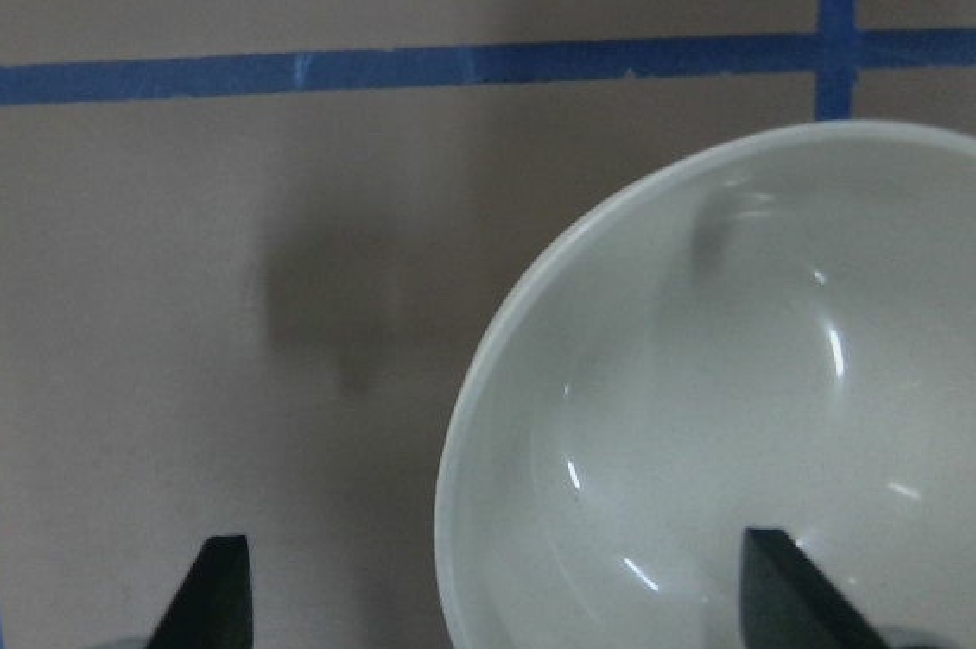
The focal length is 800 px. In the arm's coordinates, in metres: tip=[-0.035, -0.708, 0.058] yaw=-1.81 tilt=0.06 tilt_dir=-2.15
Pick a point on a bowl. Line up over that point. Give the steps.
Bowl: at (736, 352)
Where the gripper would land: (463, 445)
Offset right in the image ≈ 0.072 m
Offset up in the image ≈ 0.024 m
Image right, in the arm's axes = (cos(yaw), sin(yaw)) = (cos(-1.81), sin(-1.81)) = (-0.237, -0.972)
Image up, in the arm's axes = (-sin(yaw), cos(yaw)) = (0.972, -0.237)
Move = offset right × image right + offset up × image up = 0.072 × (-0.237, -0.972) + 0.024 × (0.972, -0.237) = (0.006, -0.076) m
Target = tip + move = (-0.035, -0.708) + (0.006, -0.076) = (-0.029, -0.784) m
Distance to move = √(0.006² + (-0.076)²) = 0.076 m
Lined up to begin with (within 0.02 m)? 0.076 ≥ 0.02, so no
